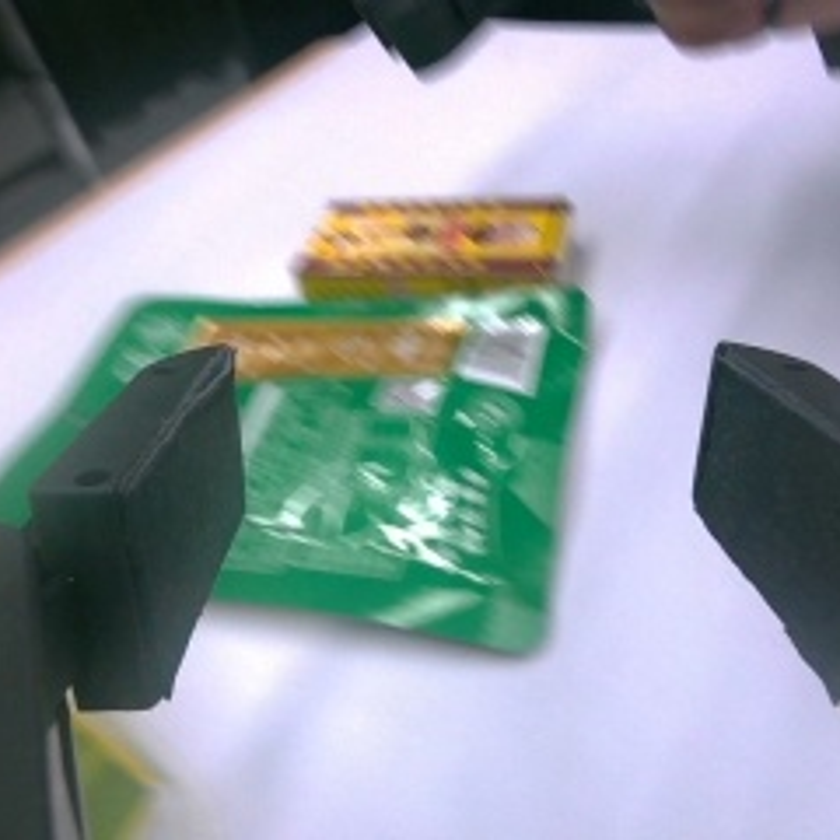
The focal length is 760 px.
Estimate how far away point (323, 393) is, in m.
0.303
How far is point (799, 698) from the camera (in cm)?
20.4
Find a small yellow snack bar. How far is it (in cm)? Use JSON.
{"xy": [435, 246], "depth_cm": 34.6}
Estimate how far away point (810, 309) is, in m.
0.309
